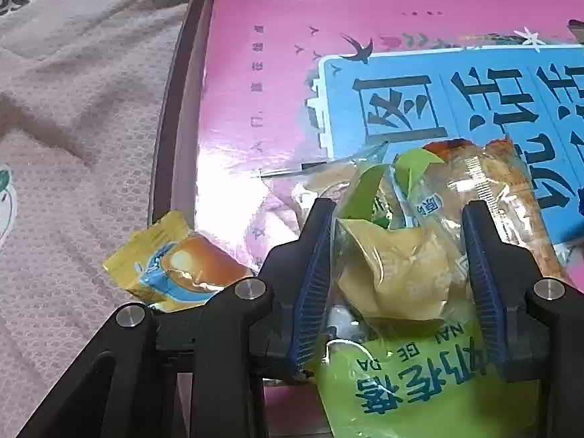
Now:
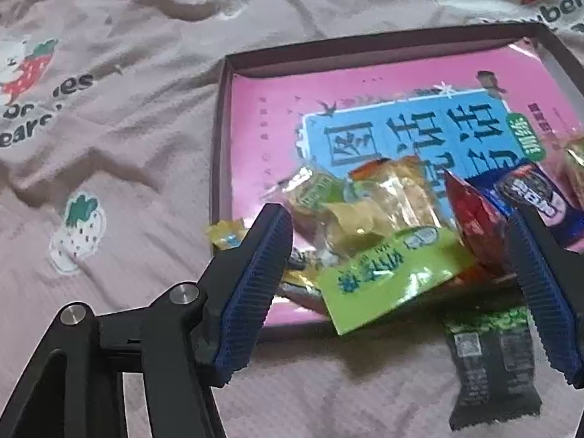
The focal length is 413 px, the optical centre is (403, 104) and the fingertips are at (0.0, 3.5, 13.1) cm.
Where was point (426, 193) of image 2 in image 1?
[540, 216]
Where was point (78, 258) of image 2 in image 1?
out of view
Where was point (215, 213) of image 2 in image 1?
[162, 212]
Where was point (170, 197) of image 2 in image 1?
[103, 178]
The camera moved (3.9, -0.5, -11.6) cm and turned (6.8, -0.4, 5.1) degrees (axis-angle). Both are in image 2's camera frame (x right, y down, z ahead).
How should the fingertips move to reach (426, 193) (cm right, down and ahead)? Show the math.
Match in image 1: (540, 216)
Lens distortion: large, but it has little effect on this depth
With the camera's turn undone = (540, 216) rotated by (-6.8, 0.4, -5.1) degrees = (561, 257)
Parallax in x = 561 - 426 = 135 px
Pixels from centre = 561 - 403 = 158 px
Depth = (focal length * move right - pixels from centre * move ahead) / parallax = (413 * 3.9 - 158 * (-11.6)) / 135 = (1610.7 - (-1832.8)) / 135 = 3443.5 / 135 = 25.5 cm
Right of the camera = (x - centre x) * depth / focal length = (426 - 403) * 25.5 / 413 = 1.4 cm
Down from the camera = (y - centre y) * depth / focal length = (193 - 104) * 25.5 / 413 = 5.5 cm
From the fingertips = (right, down, depth) - fingertips = (1.4, 5.5, 25.5) - (0.0, 3.5, 13.1) = (1.4, 2.0, 12.4) cm
Is that point where the fingertips would close? no
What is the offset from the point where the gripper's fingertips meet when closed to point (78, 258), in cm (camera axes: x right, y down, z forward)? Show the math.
Match in image 1: out of view, so can't triangulate
Estimated depth ≈ 20.6 cm
Right of the camera ≈ -22.7 cm
Down from the camera ≈ 10.7 cm
From the fingertips = (right, down, depth) - fingertips = (-22.7, 10.7, 20.6) - (0.0, 3.5, 13.1) = (-22.7, 7.2, 7.5) cm
Is that point where the fingertips would close? no
